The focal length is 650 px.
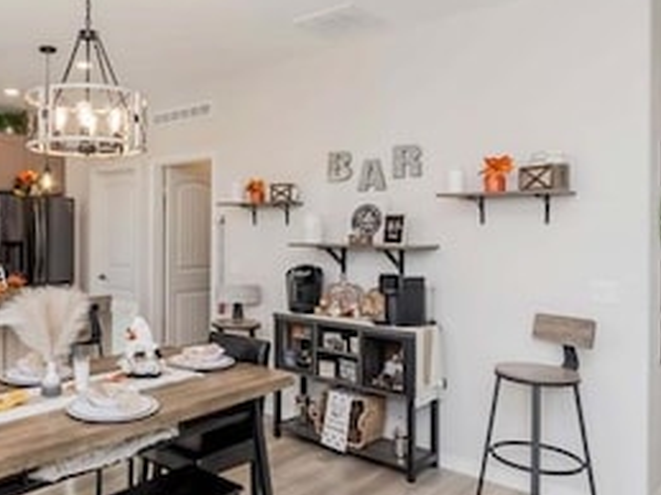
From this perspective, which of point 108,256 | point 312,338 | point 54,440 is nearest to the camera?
point 54,440

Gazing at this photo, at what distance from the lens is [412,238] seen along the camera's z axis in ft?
13.8

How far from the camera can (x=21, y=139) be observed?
5.92 m

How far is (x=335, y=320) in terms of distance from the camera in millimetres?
4099

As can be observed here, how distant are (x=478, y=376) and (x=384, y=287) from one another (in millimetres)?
721

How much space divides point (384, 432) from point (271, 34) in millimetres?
2626

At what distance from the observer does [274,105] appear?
4.80 metres

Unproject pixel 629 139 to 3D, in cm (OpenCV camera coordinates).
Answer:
(140, -54, 355)

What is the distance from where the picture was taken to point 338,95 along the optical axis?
176 inches

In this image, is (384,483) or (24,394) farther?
(384,483)

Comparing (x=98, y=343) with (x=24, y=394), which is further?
(x=98, y=343)

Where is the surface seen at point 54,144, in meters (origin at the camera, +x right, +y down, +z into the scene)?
(-1.21, -0.45, 2.64)

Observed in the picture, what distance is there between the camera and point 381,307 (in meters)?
4.08

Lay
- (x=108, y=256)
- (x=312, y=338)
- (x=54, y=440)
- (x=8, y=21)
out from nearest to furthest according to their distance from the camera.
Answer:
(x=54, y=440), (x=8, y=21), (x=312, y=338), (x=108, y=256)

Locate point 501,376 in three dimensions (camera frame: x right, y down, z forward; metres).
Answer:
(0.79, 0.63, 3.50)

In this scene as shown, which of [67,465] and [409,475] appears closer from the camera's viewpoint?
[67,465]

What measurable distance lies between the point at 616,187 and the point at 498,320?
92 cm

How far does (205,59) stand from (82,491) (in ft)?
9.85

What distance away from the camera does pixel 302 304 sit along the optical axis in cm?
429

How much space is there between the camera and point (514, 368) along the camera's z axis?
3.57m

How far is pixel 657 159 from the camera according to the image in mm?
3665

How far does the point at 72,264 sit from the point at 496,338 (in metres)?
4.10

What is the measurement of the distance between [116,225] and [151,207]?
63 centimetres
